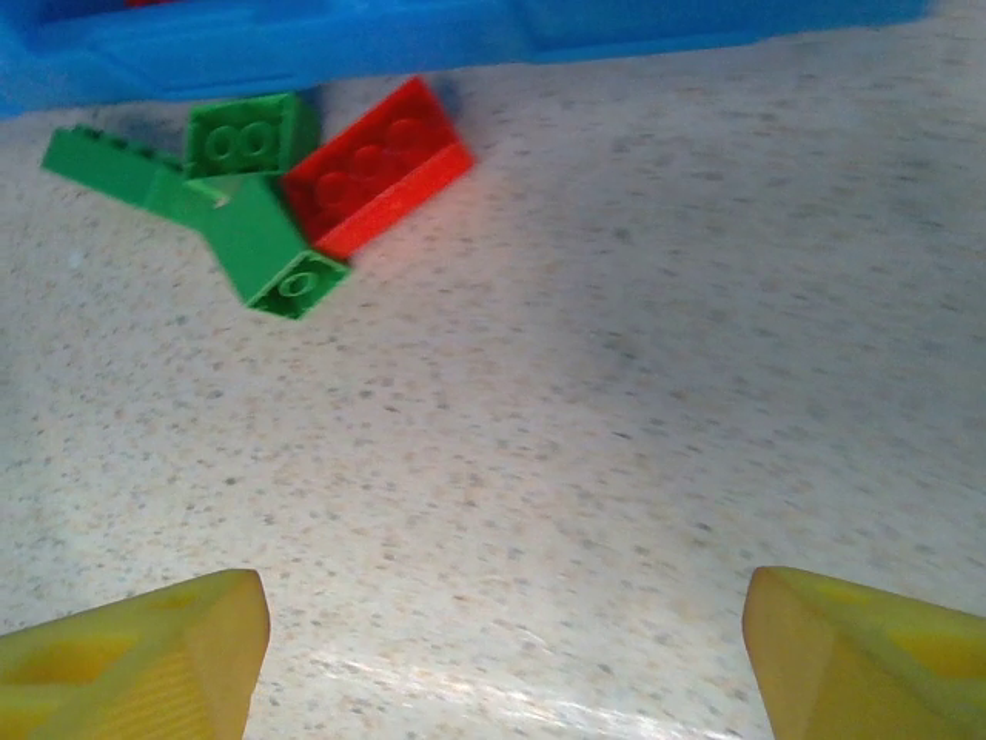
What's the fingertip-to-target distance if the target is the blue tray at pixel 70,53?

24.8 centimetres

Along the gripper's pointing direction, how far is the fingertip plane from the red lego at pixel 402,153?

15.3 centimetres

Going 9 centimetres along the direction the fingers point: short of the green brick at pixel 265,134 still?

yes

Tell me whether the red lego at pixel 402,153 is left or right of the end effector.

left

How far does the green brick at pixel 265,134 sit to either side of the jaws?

left 9.0 centimetres

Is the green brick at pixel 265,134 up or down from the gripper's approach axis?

up

